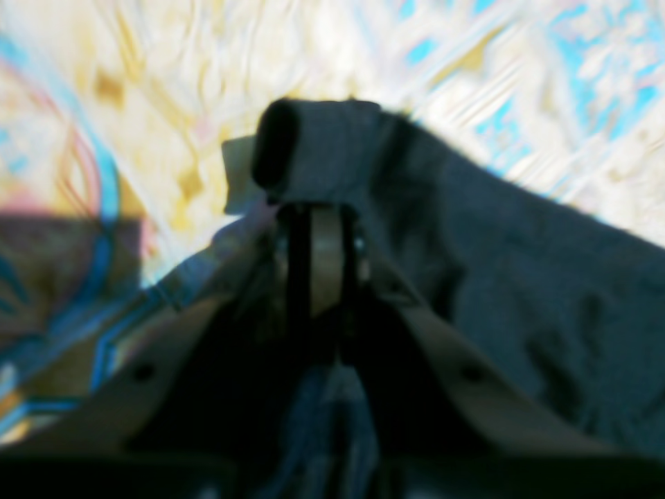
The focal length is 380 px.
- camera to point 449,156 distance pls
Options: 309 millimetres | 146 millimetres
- 146 millimetres
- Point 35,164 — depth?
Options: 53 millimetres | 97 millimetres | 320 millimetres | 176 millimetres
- 97 millimetres
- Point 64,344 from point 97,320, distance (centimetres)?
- 1.0 centimetres.
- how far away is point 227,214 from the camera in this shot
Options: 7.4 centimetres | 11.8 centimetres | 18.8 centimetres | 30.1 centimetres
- 11.8 centimetres
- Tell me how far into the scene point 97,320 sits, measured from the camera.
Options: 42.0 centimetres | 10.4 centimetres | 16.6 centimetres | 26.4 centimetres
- 10.4 centimetres
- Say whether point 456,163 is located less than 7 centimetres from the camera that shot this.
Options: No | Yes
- No
